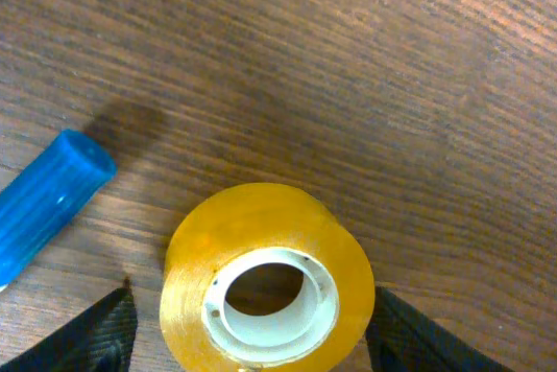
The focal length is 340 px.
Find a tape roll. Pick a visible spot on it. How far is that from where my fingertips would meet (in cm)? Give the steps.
Where the fingertips would meet: pixel (251, 305), depth ~ 9.5 cm
Tape roll: pixel (261, 224), depth ~ 7.6 cm
Ahead = object depth - fingertip depth = 7.6 - 9.5 = -1.9 cm
Right of the fingertips ~ 0.3 cm
Down from the fingertips ~ -2.5 cm
Distance = sqrt(ahead**2 + right**2 + down**2) = sqrt((-1.9)**2 + 0.3**2 + (-2.5)**2) = 3.2 cm
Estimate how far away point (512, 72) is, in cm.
9.6
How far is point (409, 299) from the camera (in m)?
0.116
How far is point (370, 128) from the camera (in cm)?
9.4
